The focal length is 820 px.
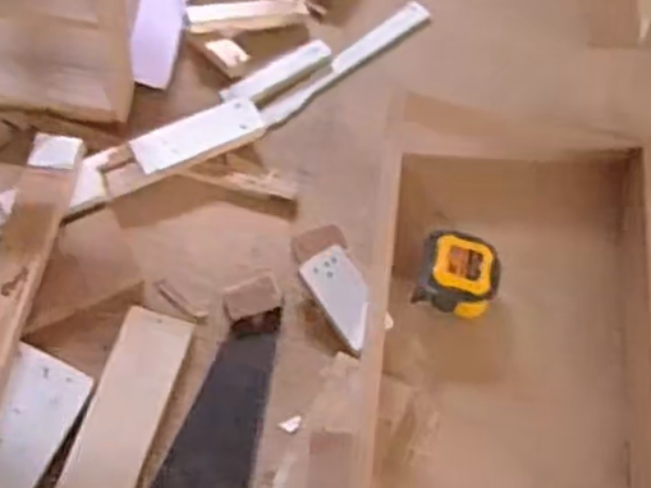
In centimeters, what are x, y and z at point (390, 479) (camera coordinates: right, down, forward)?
(6.0, 21.7, 75.3)

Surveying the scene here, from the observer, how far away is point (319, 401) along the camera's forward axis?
2.513 feet

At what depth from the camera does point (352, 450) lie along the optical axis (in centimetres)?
73.7

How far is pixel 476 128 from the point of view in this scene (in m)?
0.910

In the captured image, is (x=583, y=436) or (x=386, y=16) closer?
(x=583, y=436)

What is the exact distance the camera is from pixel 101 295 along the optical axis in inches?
31.10

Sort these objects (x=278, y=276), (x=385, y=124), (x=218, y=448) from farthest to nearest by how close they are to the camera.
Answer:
(x=385, y=124)
(x=278, y=276)
(x=218, y=448)

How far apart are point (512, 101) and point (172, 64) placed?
1.244 feet

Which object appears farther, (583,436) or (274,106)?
(274,106)

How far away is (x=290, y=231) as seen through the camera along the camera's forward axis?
0.852 meters

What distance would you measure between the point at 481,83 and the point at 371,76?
124 millimetres

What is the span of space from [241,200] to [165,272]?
0.113 m

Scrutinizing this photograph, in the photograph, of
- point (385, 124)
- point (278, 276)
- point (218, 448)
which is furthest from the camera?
point (385, 124)

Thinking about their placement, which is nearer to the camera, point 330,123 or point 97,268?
point 97,268

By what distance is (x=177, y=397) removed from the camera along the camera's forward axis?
763mm

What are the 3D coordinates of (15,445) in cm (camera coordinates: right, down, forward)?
(-27.2, 17.7, 70.5)

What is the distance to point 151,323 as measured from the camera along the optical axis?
790mm

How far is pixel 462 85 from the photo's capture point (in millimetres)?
945

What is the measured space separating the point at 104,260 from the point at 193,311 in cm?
10.2

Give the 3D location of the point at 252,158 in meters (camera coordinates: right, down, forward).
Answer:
(-0.080, -0.094, 0.905)

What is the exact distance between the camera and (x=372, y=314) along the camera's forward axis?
799 mm

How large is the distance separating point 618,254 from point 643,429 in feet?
0.581

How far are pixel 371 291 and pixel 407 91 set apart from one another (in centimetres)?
25.3
